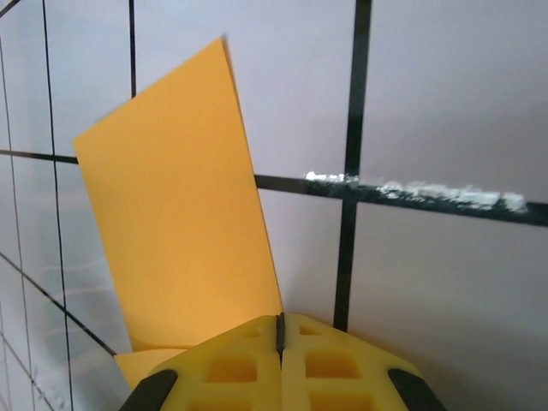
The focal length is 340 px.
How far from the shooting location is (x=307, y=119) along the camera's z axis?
0.084m

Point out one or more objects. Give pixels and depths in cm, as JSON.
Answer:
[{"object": "paper", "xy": [180, 222], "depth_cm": 12.4}]

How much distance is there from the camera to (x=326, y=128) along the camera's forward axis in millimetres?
81

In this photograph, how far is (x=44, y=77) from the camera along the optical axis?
0.200 m

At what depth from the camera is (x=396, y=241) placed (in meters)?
0.073

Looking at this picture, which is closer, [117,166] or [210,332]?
[210,332]

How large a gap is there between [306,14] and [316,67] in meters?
0.013

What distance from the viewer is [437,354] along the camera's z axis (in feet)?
0.229

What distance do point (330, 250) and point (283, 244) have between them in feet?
0.049

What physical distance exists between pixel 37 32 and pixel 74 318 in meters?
0.176

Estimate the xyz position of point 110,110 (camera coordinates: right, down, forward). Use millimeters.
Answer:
(-74, -44, 151)

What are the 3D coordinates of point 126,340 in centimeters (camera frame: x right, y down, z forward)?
(-7.3, 6.5, 16.5)

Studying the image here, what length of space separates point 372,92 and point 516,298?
48mm

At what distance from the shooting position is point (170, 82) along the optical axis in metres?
0.119

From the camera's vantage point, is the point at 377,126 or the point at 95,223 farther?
the point at 95,223

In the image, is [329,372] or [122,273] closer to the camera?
[329,372]

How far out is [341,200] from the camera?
8.0 centimetres

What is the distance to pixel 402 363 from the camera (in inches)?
2.53
